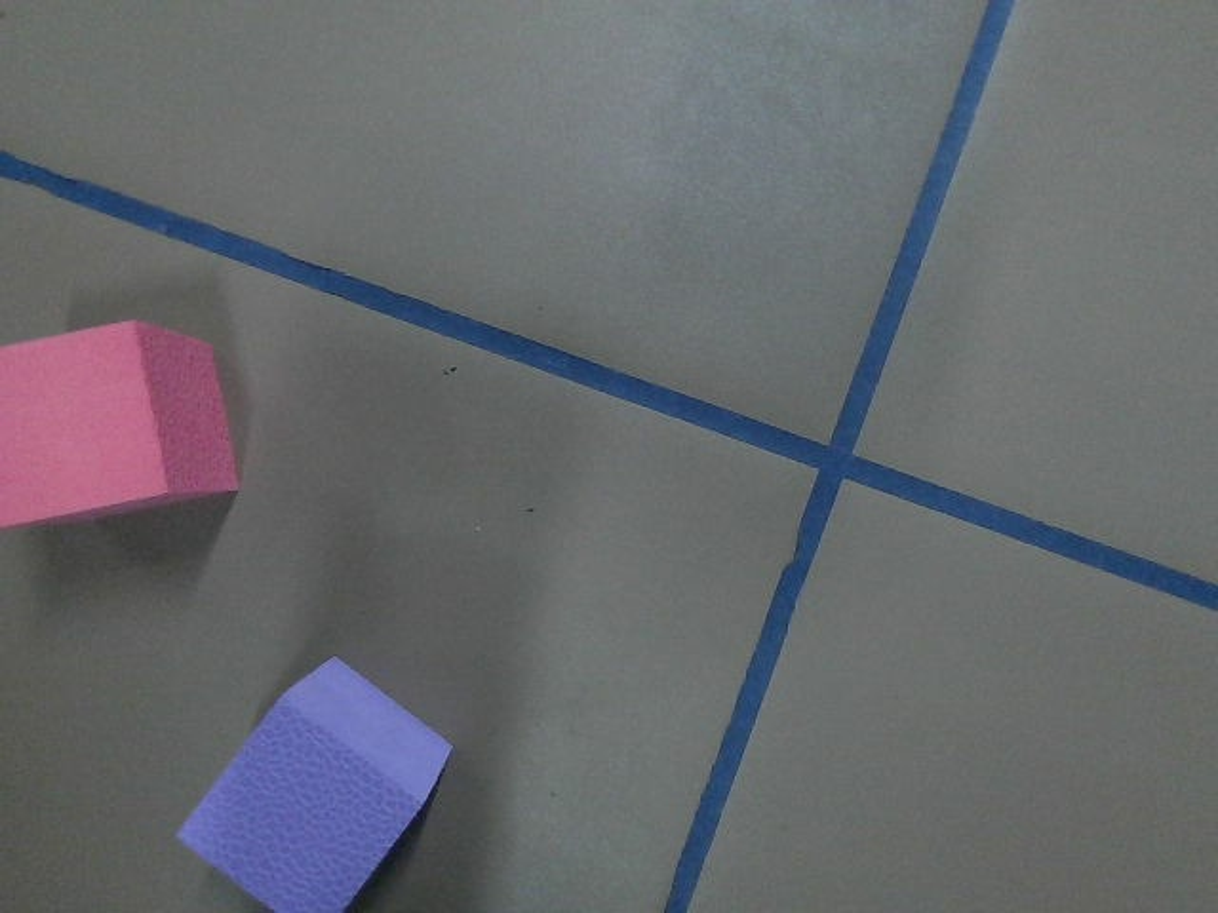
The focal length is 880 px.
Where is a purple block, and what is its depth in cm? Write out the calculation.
Location: (335, 769)
Opposite edges: (248, 742), (389, 848)
Apparent size = √((389 - 248)² + (848 - 742)²) = 176 px
True size ≈ 5.9 cm
Depth = focal length · true size / apparent size = 880 · 5.9 / 176 = 29.5 cm
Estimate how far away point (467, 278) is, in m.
0.351
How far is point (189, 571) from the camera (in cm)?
35.1
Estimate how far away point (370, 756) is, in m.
0.296
